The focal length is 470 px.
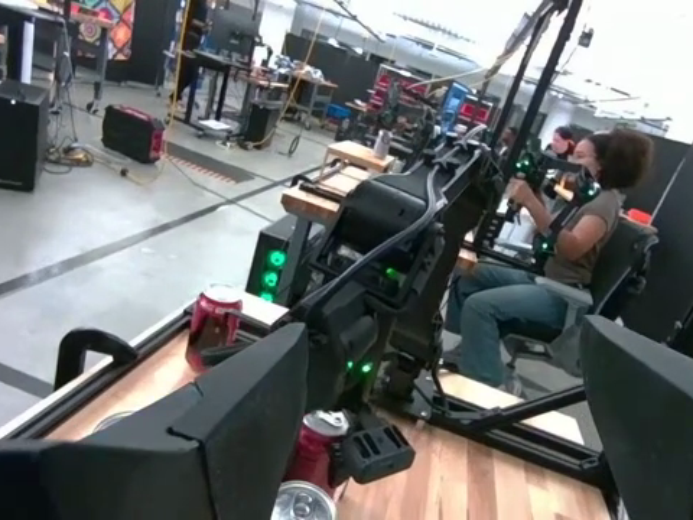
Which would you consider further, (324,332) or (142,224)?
(142,224)

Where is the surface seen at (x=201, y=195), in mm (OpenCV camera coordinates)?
(-1232, -550, 4137)

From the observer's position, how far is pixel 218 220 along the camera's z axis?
3.719 meters

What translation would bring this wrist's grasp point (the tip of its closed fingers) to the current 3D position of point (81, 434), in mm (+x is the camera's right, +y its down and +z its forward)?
(-323, 180, 452)

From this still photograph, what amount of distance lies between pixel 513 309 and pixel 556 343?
0.247 m

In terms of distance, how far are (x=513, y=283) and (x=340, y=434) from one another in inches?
73.00

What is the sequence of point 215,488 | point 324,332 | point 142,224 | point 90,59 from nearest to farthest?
point 215,488, point 324,332, point 142,224, point 90,59

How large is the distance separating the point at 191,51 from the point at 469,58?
3067 mm

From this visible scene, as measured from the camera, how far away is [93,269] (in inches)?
102.29

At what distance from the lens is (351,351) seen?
0.305 metres

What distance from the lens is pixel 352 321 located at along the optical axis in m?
0.319

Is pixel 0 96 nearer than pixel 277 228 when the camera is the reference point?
No

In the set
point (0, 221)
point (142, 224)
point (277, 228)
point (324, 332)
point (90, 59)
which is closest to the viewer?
point (324, 332)

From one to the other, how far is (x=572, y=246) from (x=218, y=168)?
13.012 ft

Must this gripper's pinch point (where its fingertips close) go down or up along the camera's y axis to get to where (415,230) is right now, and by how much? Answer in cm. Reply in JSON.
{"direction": "up", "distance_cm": 4.1}

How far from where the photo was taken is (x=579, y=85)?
4697mm

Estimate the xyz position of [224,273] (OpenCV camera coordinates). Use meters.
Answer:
(-0.746, 0.086, 2.972)

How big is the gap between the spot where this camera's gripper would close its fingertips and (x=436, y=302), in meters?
0.568

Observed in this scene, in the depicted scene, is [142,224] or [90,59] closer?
[142,224]

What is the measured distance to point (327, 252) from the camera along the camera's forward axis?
13.97 inches

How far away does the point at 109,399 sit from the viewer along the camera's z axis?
2.028 feet

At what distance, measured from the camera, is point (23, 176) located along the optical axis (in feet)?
10.587

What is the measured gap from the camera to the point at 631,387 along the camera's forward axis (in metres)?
0.078

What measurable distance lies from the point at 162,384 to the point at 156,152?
422.3 cm

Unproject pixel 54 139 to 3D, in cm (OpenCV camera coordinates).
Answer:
(-233.1, -96.5, 395.0)

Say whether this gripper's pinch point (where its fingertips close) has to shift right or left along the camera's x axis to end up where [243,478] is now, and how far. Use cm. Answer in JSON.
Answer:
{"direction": "left", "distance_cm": 3.6}

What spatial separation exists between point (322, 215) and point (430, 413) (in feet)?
3.769
